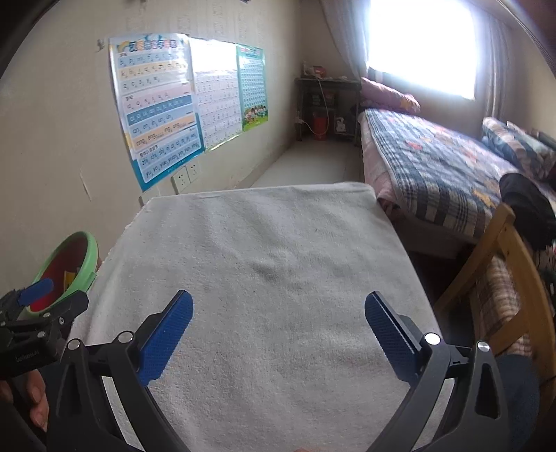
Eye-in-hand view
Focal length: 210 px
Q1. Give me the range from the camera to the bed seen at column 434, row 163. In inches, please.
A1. approximately 19.7 in

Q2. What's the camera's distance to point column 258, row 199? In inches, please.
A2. approximately 16.9 in

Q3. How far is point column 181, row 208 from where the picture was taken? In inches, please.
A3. approximately 16.9 in

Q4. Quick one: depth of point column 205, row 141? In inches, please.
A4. approximately 35.8 in

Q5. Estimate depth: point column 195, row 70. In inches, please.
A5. approximately 26.6 in

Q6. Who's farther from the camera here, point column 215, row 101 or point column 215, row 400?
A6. point column 215, row 101

